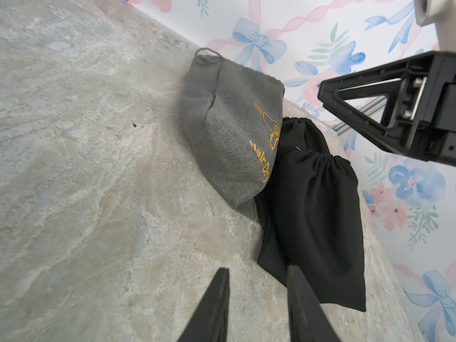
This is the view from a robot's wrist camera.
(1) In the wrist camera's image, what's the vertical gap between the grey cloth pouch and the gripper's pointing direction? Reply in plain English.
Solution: 0.013 meters up in the wrist view.
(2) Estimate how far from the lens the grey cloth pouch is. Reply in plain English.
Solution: Estimated at 0.306 meters.
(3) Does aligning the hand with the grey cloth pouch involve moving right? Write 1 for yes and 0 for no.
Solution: 0
